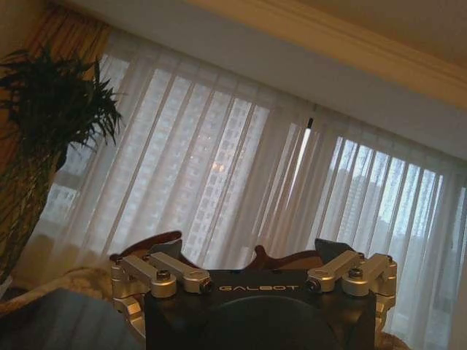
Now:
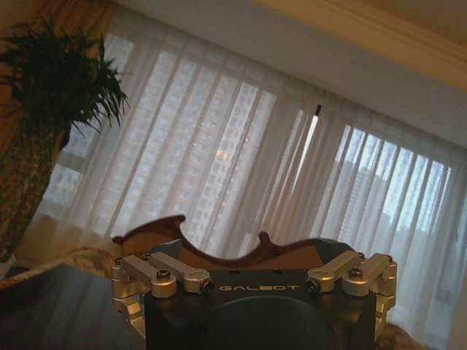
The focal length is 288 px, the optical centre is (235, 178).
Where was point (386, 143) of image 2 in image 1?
[378, 153]
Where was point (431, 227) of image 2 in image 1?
[426, 235]
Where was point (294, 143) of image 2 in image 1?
[288, 155]
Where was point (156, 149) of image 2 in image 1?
[153, 163]
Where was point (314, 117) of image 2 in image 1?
[307, 130]
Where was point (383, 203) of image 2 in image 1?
[377, 213]
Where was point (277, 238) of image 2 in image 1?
[273, 252]
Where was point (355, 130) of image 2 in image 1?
[347, 141]
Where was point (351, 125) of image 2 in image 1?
[343, 136]
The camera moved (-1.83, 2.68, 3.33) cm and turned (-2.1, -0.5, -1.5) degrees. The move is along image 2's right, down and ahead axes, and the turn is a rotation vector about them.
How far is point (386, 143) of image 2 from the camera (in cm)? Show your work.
In image 1: (378, 153)
Lens distortion: small
Without the rotation = (378, 153) rotated by (2.1, 0.5, 1.5) degrees = (382, 146)
Shift in x = 382 - 386 = -4 px, too small to triangulate
Estimated depth ≈ 271.0 cm
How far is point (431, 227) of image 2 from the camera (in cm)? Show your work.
In image 1: (426, 235)
Lens distortion: small
Without the rotation = (426, 235) rotated by (2.1, 0.5, 1.5) degrees = (427, 229)
Shift in x = 427 - 431 = -4 px, too small to triangulate
Estimated depth ≈ 268.6 cm
